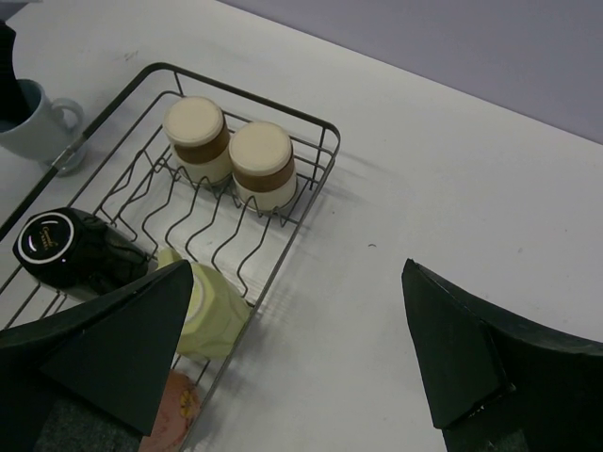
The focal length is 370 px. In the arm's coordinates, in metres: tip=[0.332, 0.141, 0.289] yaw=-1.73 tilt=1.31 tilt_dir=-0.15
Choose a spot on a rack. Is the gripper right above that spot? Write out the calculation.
Rack: pixel (220, 226)
Going straight down, the gripper lands at: (316, 349)
Gap right in the image: about -0.119 m
Gap up in the image: about 0.146 m
Image right, in the arm's axes = (cos(yaw), sin(yaw)) = (cos(-1.73), sin(-1.73)) = (-0.159, -0.987)
Image up, in the arm's axes = (-sin(yaw), cos(yaw)) = (0.987, -0.159)
Move = gap right * image right + gap up * image up = -0.119 * (-0.159, -0.987) + 0.146 * (0.987, -0.159) = (0.163, 0.094) m
Goal = tip + move = (0.332, 0.141) + (0.163, 0.094) = (0.495, 0.235) m
Distance to move = sqrt(0.163^2 + 0.094^2) = 0.188 m
Lined up (within 0.02 m)? 0.188 >= 0.02, so no
